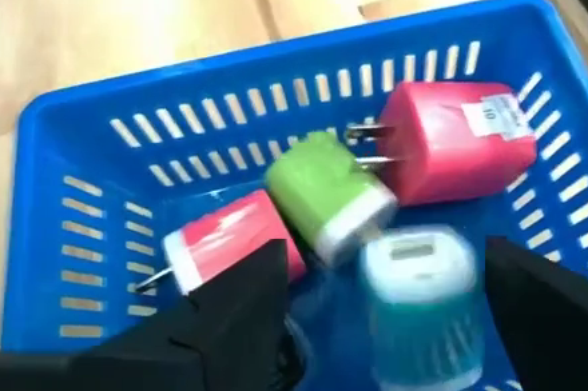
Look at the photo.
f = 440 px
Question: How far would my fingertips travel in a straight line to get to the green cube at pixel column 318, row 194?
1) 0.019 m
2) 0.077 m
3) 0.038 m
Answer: 3

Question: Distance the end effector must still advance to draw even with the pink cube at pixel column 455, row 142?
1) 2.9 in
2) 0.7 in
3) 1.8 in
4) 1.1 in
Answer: 4

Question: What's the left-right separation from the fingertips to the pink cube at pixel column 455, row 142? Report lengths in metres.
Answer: right by 0.019 m

